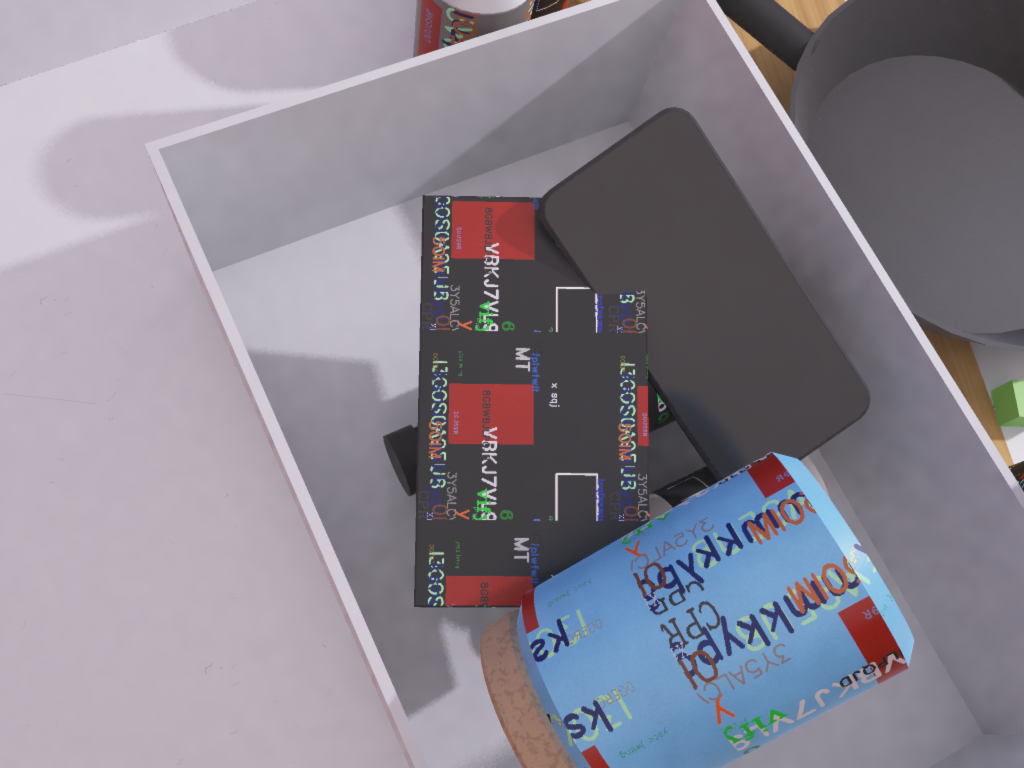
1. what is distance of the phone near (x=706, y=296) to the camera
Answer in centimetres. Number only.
39
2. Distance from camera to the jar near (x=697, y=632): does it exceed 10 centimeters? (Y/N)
Y.
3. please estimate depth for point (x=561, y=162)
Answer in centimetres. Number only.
54
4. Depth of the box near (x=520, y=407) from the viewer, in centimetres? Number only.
38
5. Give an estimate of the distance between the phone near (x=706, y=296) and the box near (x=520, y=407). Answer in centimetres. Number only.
9
